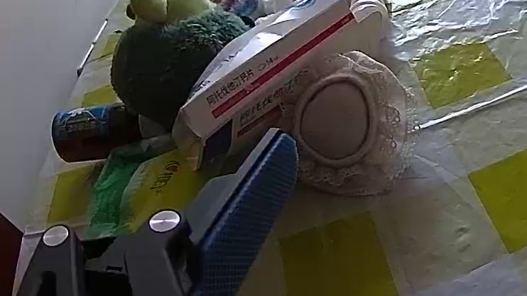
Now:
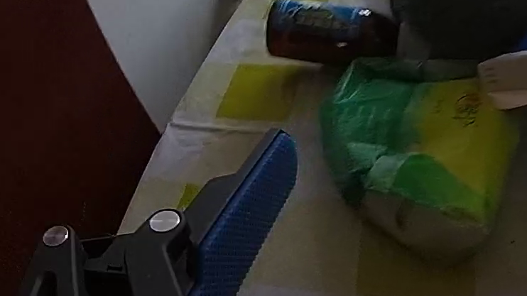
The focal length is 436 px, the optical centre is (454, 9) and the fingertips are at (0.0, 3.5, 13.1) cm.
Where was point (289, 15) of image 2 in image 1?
[62, 126]
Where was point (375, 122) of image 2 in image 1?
[106, 204]
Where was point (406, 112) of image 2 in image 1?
[125, 190]
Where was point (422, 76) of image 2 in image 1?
[149, 153]
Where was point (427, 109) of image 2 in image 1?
[137, 184]
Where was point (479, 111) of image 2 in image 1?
[172, 177]
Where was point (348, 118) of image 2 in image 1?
[93, 205]
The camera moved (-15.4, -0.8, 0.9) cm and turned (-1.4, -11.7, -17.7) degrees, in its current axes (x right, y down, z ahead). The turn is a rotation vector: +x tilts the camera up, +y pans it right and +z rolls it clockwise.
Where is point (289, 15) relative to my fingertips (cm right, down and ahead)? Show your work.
Same point in image 1: (62, 126)
Lens distortion: too large to triangulate
Depth ≈ 27.7 cm
Right of the camera ≈ -11.1 cm
Down from the camera ≈ 0.4 cm
Offset = (right, down, depth) − fingertips = (-11.1, 0.4, 27.7) − (0.0, 3.5, 13.1) = (-11.1, -3.1, 14.6) cm
Would the fingertips close on that exact spot? no
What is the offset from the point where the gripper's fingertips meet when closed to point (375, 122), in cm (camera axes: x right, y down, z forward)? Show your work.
Same point in image 1: (106, 204)
Lens distortion: too large to triangulate
Depth ≈ 21.7 cm
Right of the camera ≈ -4.1 cm
Down from the camera ≈ 5.8 cm
Offset = (right, down, depth) − fingertips = (-4.1, 5.8, 21.7) − (0.0, 3.5, 13.1) = (-4.1, 2.3, 8.6) cm
Would the fingertips close on that exact spot? no
